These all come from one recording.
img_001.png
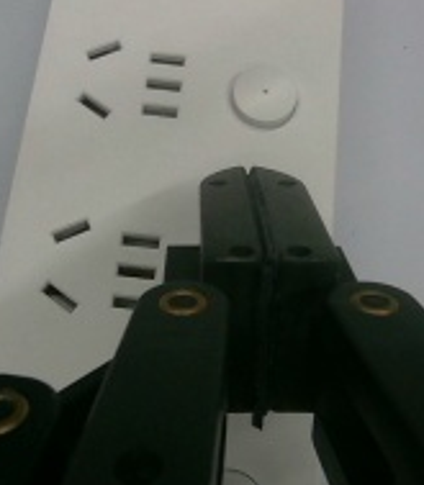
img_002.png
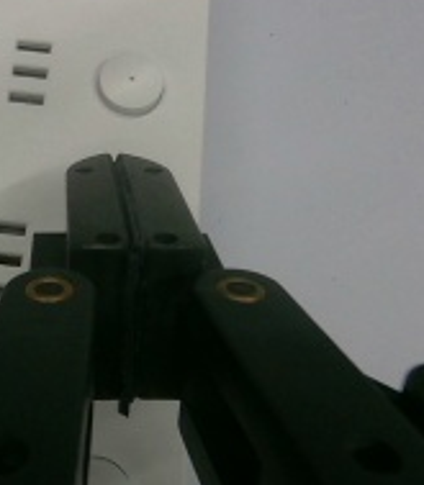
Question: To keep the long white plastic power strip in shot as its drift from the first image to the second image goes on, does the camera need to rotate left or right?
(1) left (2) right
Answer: 1

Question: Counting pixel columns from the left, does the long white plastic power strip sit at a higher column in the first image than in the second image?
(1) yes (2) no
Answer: 1

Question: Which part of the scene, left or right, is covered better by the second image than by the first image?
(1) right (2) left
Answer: 1

